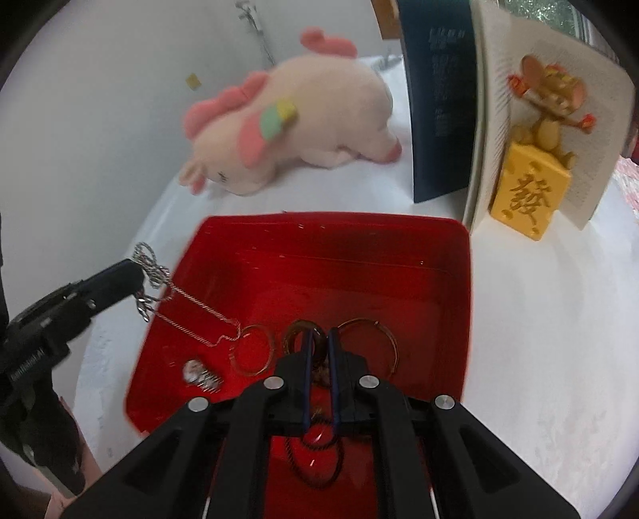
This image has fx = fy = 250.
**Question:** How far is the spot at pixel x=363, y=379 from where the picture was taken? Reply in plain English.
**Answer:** From where the picture was taken, the spot at pixel x=363, y=379 is about 7.9 centimeters away.

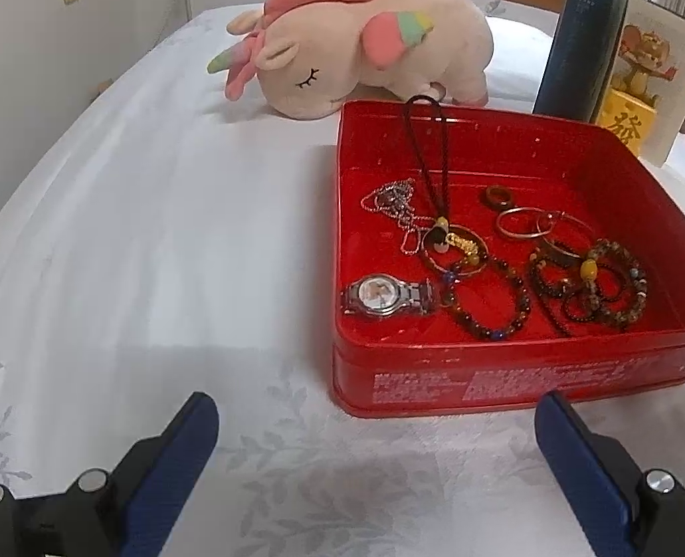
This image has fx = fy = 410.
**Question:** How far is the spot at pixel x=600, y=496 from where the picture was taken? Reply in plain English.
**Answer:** From where the picture was taken, the spot at pixel x=600, y=496 is about 6.5 centimeters away.

